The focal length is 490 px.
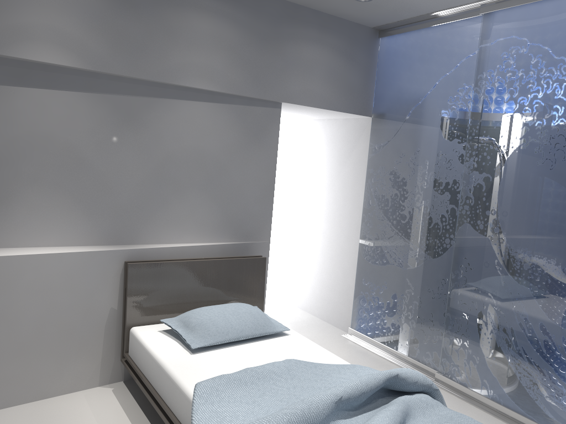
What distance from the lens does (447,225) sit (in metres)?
3.64

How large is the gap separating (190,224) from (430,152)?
1.90 meters

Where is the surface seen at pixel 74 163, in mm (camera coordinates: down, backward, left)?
(-302, -3056, 1298)

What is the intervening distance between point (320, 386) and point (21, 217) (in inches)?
78.9

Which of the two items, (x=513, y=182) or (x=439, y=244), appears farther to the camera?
(x=439, y=244)

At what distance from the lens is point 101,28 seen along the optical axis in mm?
2968

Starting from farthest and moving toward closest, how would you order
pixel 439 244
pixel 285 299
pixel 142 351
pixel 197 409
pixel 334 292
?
pixel 285 299 → pixel 334 292 → pixel 439 244 → pixel 142 351 → pixel 197 409

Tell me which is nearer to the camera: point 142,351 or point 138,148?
point 142,351

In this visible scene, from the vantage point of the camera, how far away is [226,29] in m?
3.44

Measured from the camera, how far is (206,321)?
2.95 metres

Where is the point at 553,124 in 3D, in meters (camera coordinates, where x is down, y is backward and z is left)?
(-0.53, -2.98, -1.64)

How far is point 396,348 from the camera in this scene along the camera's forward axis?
405cm

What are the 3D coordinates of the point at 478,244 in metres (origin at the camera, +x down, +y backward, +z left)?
(0.22, -3.40, -1.35)

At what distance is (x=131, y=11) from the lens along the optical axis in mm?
3051

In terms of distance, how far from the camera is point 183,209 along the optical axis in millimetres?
3490

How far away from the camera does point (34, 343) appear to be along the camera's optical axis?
9.46 feet

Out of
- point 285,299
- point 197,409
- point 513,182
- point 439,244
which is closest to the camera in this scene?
point 197,409

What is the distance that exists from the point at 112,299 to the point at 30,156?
101cm

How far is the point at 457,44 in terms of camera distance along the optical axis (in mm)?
3591

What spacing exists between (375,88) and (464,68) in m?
0.91

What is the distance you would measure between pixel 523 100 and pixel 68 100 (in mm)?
2851

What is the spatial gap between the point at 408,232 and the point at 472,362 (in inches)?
42.4

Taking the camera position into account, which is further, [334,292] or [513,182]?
[334,292]
